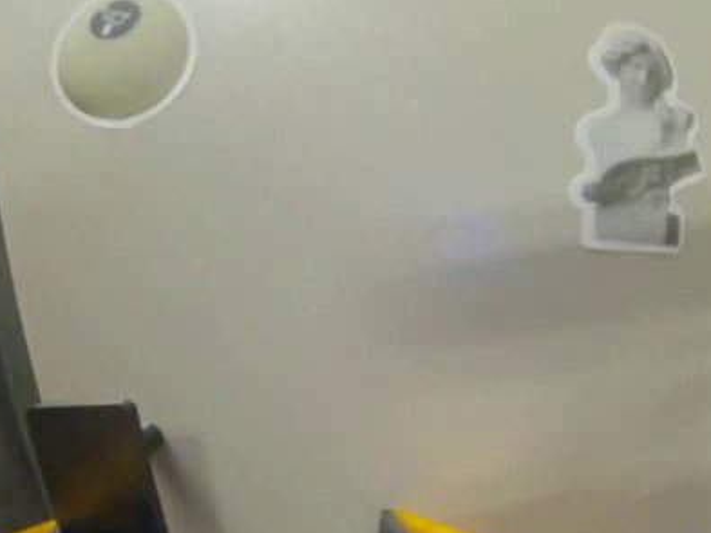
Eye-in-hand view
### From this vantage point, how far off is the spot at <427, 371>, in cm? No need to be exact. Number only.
14

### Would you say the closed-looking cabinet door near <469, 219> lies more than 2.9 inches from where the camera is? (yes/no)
yes

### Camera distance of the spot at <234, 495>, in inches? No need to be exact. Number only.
5

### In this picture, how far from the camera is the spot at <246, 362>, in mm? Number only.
137

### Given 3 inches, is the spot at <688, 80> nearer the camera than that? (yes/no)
no

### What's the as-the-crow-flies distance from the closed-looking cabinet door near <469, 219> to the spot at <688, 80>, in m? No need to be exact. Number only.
0.08

